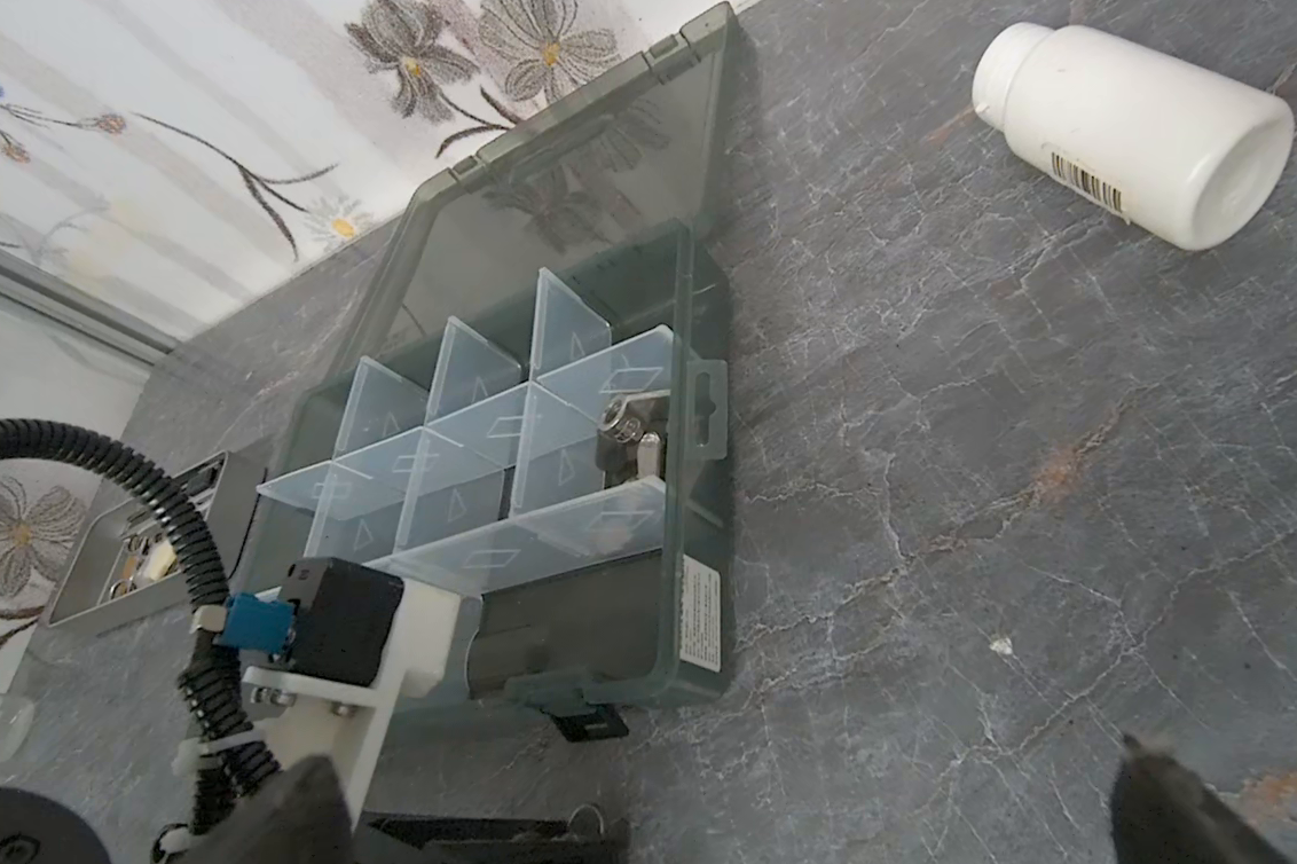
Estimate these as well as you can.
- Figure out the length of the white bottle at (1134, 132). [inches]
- About 4.3 inches.
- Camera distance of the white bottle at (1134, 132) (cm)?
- About 25.4 centimetres from the camera.
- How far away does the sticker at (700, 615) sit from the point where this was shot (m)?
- The sticker at (700, 615) sits about 0.285 metres away.
